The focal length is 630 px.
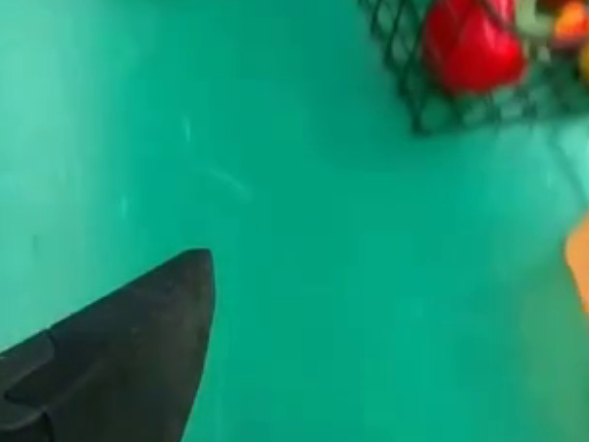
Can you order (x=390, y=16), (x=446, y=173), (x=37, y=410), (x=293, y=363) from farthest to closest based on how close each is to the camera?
1. (x=390, y=16)
2. (x=446, y=173)
3. (x=293, y=363)
4. (x=37, y=410)

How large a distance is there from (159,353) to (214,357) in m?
0.206

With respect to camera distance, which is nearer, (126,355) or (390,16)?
(126,355)

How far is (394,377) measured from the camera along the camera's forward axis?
299mm

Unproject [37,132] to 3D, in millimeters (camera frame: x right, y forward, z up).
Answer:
(-122, 314, 43)

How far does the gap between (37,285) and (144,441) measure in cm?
22.0

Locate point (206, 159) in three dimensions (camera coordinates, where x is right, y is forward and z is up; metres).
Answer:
(-0.044, 0.327, 0.032)

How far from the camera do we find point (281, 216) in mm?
322

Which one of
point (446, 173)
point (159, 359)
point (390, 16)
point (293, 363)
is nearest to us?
point (159, 359)

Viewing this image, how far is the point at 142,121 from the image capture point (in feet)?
1.077

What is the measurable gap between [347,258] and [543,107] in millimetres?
180

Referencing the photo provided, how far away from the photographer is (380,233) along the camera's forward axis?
33.0 centimetres

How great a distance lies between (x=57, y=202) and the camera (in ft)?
0.988

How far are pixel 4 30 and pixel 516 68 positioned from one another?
0.897ft

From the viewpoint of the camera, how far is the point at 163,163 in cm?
32.1

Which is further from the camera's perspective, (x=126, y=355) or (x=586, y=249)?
(x=586, y=249)

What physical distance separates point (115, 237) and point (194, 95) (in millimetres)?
90

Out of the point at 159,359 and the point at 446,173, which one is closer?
the point at 159,359

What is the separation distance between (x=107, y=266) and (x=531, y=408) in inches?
8.36

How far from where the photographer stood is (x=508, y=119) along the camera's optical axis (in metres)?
0.382

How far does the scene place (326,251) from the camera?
31.9 centimetres

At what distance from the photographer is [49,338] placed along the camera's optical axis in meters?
0.077

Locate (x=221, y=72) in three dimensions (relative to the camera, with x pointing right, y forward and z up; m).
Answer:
(-0.040, 0.352, 0.083)
